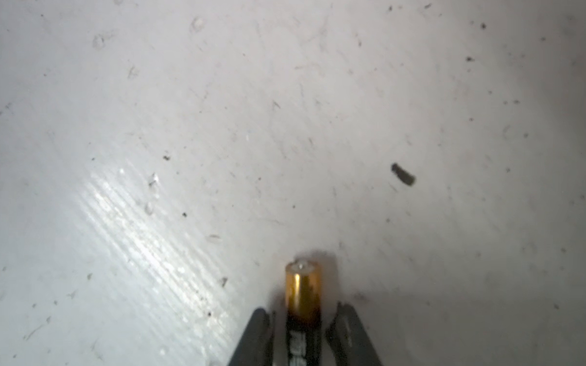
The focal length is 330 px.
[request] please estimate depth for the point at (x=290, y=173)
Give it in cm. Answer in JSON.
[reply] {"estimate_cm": 10}
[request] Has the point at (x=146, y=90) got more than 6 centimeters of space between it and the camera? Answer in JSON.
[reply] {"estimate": true}
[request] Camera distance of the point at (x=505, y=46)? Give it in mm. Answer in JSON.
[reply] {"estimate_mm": 89}
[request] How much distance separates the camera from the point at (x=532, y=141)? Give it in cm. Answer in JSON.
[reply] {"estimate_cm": 9}
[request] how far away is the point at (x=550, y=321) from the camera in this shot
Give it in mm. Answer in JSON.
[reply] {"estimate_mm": 98}
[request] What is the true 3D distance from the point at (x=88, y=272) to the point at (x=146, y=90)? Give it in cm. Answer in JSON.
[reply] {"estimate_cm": 6}
